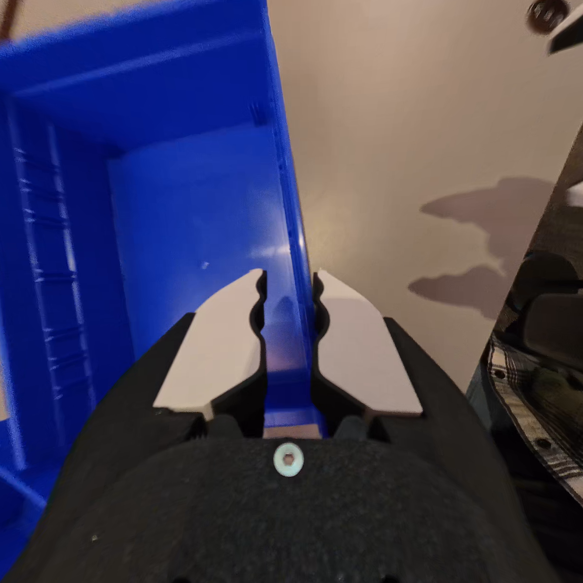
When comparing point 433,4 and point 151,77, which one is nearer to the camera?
point 151,77

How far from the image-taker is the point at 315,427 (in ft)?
0.82

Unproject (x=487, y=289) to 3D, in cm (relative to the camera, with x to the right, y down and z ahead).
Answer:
(18.4, -0.2, 23.0)

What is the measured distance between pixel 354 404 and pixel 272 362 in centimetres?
19.6

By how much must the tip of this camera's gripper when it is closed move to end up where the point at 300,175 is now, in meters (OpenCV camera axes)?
(0.009, -0.106, 0.100)

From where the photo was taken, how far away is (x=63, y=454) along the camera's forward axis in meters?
0.19

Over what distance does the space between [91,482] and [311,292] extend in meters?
0.12

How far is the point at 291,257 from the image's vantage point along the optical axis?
0.809ft

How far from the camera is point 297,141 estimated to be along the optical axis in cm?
24.3

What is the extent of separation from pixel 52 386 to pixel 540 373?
1.790 ft

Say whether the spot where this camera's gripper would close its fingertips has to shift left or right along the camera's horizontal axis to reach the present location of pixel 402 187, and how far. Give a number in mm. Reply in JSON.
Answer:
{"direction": "right", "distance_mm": 107}

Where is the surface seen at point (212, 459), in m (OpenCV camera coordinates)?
(-0.016, 0.034, 0.049)

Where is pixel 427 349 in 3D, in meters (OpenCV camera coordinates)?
(0.131, 0.056, 0.237)

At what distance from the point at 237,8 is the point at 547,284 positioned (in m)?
1.22

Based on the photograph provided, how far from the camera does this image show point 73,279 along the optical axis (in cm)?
21.4

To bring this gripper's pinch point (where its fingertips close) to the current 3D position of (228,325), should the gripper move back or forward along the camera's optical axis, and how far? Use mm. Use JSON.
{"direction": "back", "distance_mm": 56}

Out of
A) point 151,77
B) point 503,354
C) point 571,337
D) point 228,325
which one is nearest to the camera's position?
point 228,325

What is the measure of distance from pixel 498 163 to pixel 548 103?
2.57 inches

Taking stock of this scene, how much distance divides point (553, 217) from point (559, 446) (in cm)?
100.6

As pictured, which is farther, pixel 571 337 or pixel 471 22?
pixel 571 337

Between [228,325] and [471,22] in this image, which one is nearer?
[228,325]

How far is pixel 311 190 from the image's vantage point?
24.3 cm

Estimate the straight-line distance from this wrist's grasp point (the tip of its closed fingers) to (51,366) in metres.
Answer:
0.20

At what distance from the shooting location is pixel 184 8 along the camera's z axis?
14.8cm

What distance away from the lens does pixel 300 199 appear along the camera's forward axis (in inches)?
9.64

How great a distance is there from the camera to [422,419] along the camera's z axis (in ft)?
0.20

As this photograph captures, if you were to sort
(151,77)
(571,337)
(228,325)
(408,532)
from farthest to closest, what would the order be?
(571,337) → (151,77) → (228,325) → (408,532)
